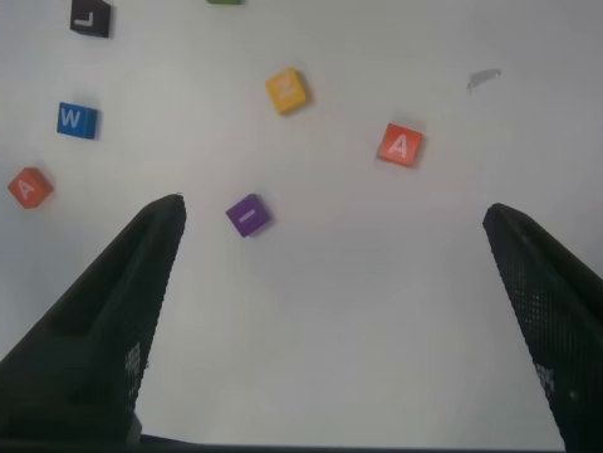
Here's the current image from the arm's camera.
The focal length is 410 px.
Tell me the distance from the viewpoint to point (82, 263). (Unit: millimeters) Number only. 422
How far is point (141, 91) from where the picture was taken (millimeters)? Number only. 388
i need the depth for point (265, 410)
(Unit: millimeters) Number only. 414
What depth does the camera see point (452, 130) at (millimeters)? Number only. 353
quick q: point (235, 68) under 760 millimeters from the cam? yes
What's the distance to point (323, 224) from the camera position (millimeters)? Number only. 380
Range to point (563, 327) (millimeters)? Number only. 87
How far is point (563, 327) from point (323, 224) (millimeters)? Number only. 297
